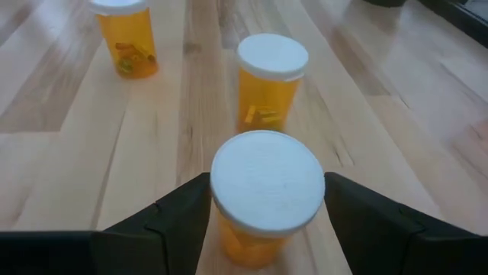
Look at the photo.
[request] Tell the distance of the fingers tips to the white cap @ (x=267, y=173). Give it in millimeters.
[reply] 13
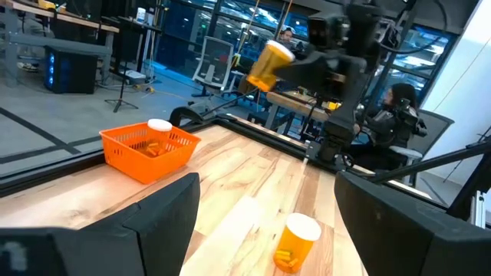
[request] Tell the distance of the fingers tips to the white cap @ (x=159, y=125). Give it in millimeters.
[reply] 407
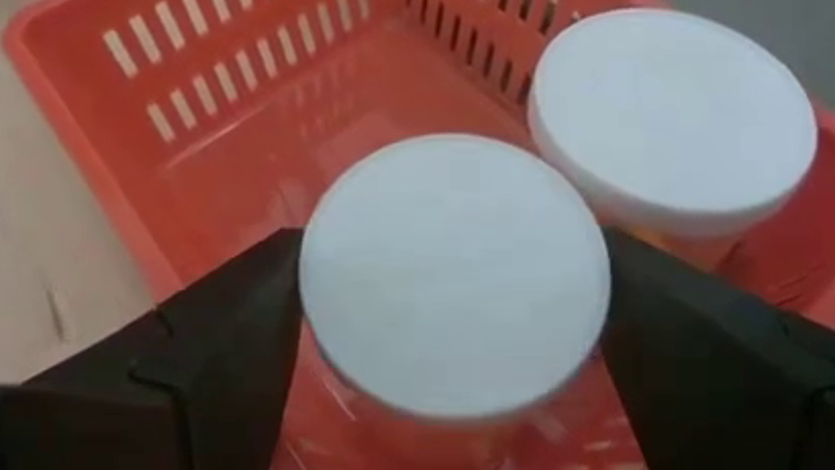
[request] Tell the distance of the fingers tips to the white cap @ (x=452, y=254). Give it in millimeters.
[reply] 15
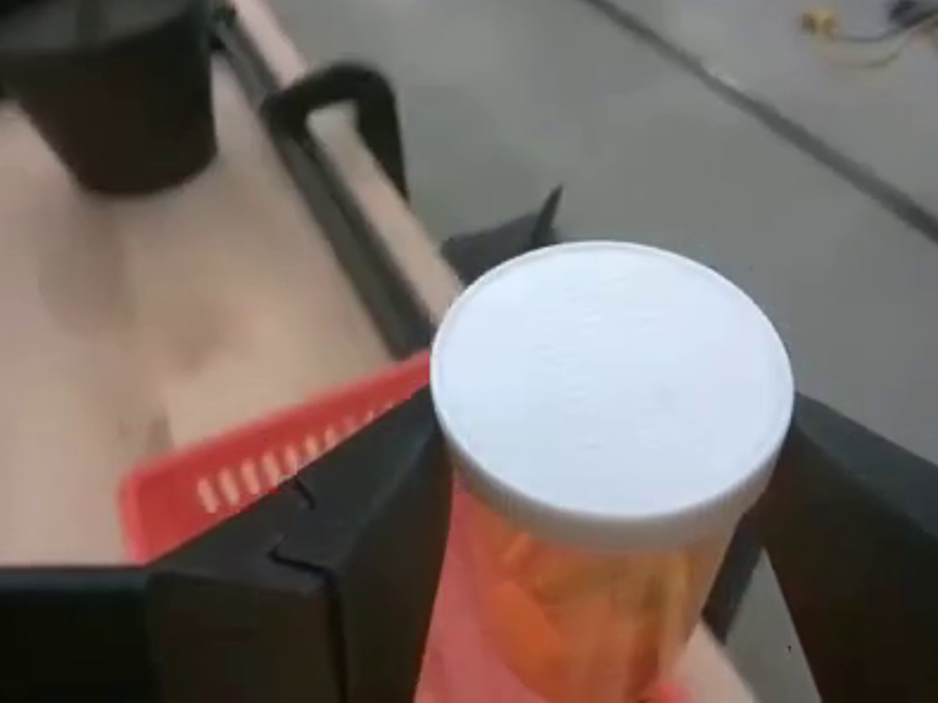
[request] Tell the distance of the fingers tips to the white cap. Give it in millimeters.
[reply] 20
